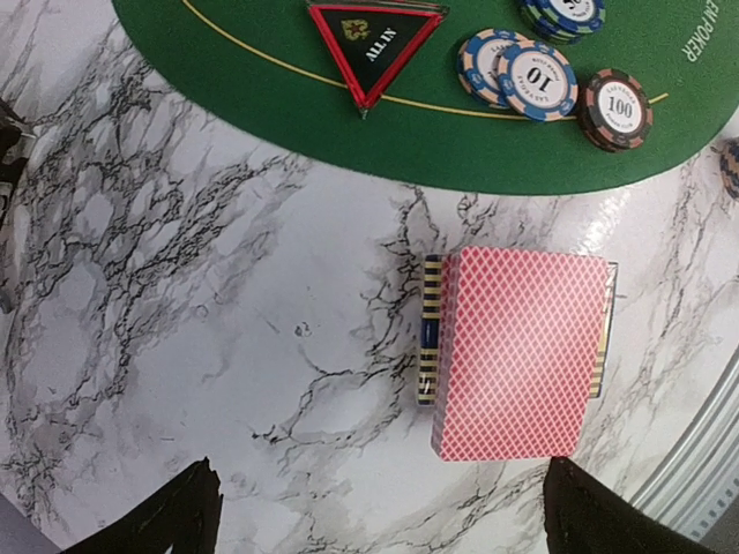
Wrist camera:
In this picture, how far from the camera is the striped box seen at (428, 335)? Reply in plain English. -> 6 inches or so.
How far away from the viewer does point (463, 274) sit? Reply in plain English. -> Looks like 5 inches.
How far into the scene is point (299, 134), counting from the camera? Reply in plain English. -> Looks like 6 inches.
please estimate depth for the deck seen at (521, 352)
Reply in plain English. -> It's roughly 6 inches from the lens.
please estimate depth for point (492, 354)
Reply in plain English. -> About 6 inches from the camera.
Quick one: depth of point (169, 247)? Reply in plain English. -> 7 inches, roughly.
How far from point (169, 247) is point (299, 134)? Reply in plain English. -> Somewhere around 3 inches.
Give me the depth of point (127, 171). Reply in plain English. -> 7 inches or so.
